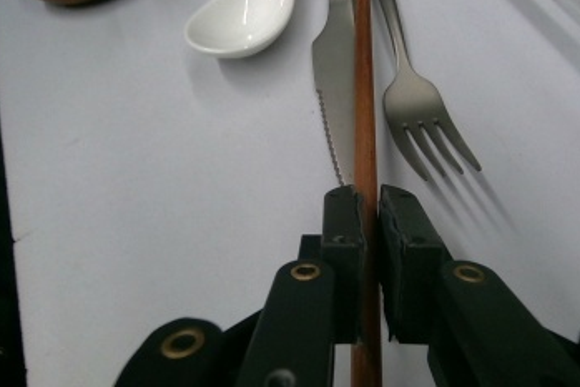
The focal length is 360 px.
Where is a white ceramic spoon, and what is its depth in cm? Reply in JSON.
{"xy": [236, 25], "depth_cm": 15.9}
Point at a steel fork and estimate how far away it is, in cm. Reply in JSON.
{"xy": [417, 117], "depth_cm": 14.1}
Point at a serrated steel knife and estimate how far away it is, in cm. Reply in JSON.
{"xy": [334, 42], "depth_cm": 15.9}
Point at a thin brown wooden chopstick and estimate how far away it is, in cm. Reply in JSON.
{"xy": [366, 178], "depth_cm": 9.4}
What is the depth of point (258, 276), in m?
0.127
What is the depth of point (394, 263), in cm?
7.5
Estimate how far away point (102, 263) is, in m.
0.137
